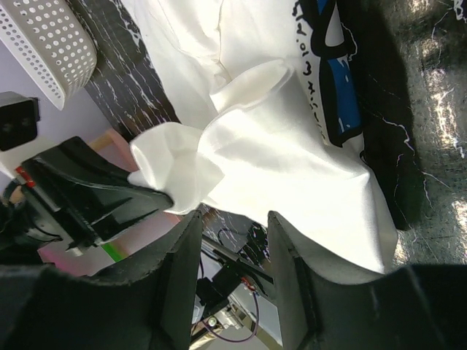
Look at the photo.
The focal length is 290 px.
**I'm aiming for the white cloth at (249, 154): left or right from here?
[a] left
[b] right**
b

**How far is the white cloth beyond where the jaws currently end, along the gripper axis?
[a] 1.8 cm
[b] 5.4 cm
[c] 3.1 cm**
b

